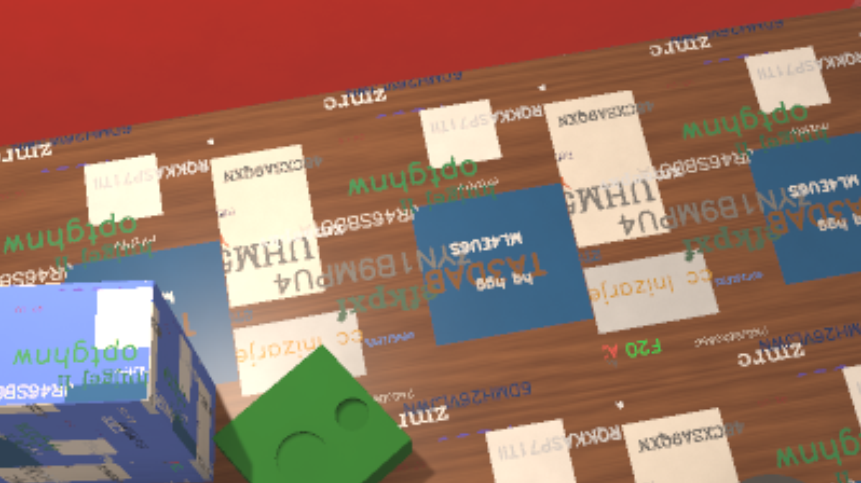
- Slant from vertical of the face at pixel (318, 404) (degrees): 90 deg
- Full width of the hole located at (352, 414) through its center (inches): 1 inch
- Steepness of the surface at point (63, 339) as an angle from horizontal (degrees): 0 deg
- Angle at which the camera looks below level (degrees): 67 deg
